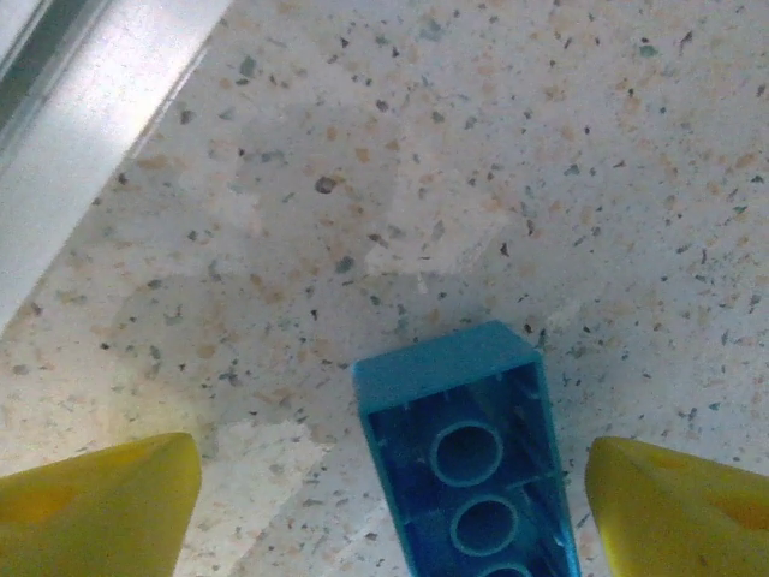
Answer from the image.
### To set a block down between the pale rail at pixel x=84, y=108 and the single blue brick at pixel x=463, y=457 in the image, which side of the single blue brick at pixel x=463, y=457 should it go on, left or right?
left

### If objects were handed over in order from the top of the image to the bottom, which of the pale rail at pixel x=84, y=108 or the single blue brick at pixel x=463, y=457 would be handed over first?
the pale rail

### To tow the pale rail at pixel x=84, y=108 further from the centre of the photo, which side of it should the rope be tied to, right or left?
left

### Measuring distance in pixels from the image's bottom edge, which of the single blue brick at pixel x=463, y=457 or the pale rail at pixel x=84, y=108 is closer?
the single blue brick

